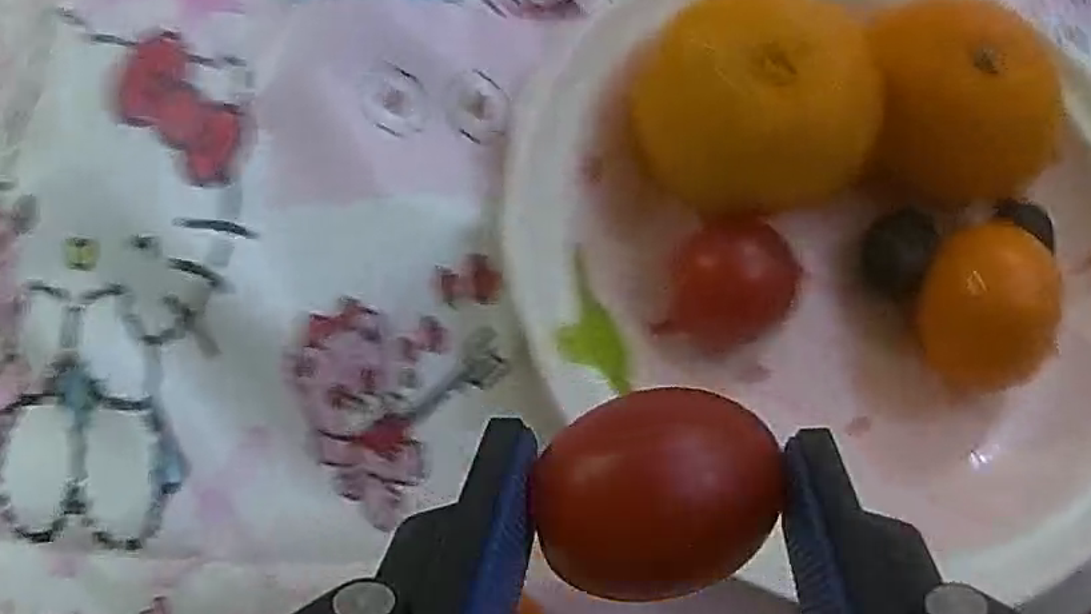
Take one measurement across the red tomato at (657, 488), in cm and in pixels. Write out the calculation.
Real size ≈ 3.1 cm
Opposite edges: (650, 389), (665, 600)
Apparent size = sqrt((665 - 650)^2 + (600 - 389)^2) = 212 px
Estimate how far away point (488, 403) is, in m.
0.19
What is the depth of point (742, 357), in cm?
20.9
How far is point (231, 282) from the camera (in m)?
0.17
